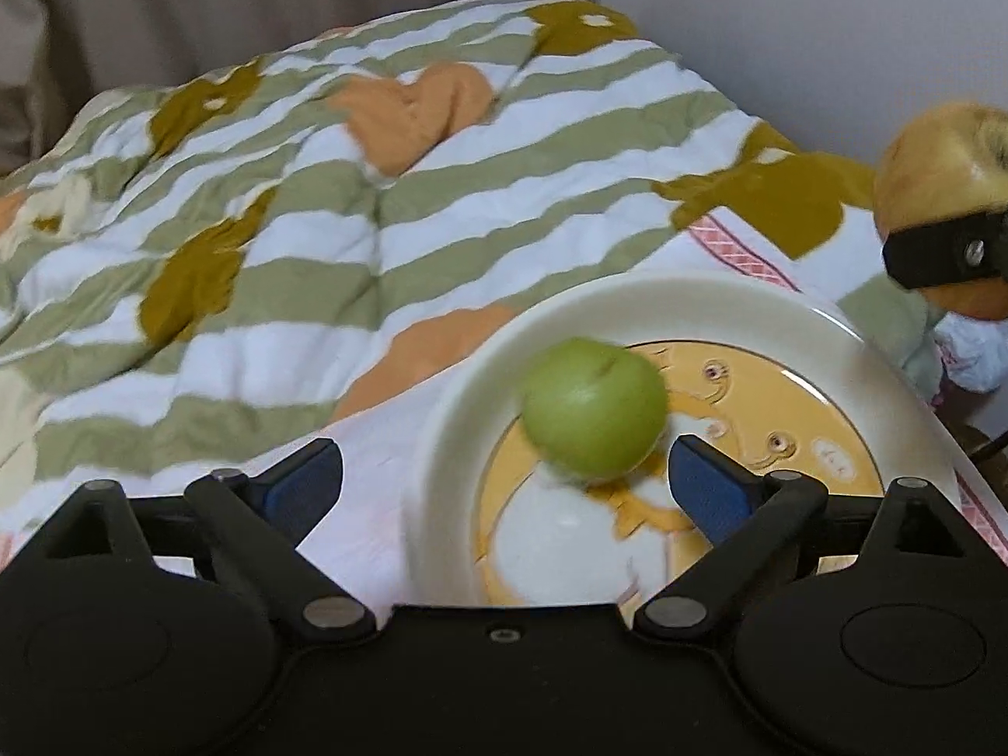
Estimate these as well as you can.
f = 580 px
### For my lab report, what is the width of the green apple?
50 mm

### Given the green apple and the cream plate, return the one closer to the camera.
The green apple

